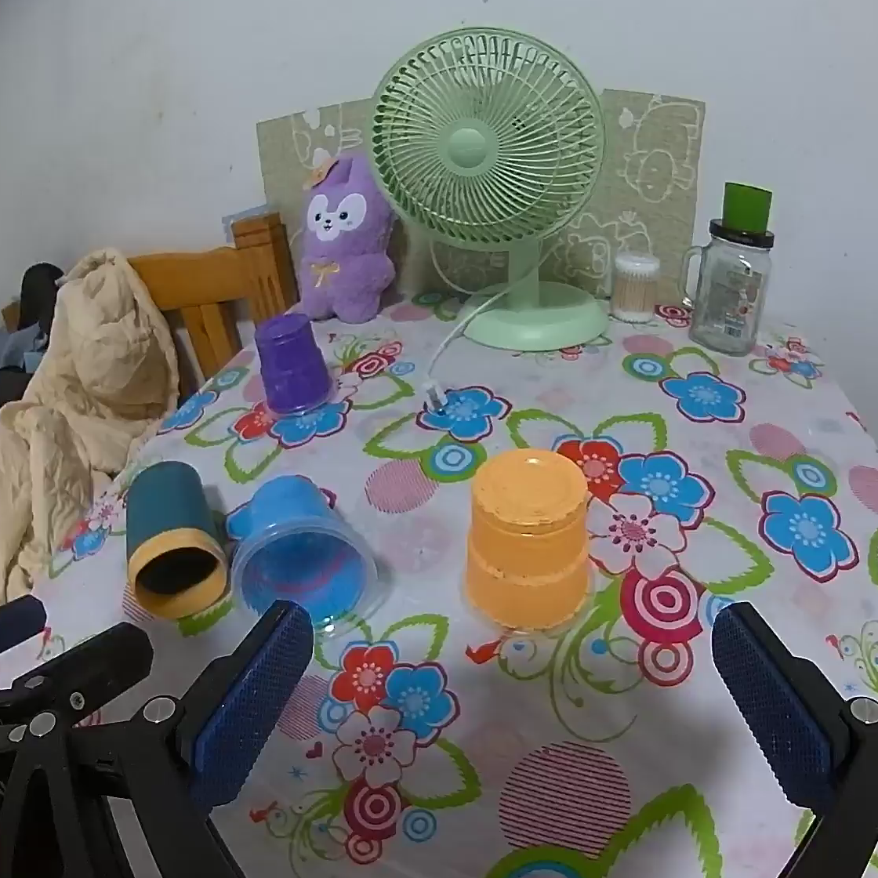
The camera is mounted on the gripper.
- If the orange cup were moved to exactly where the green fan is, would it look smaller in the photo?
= yes
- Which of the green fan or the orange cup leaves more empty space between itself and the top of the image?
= the orange cup
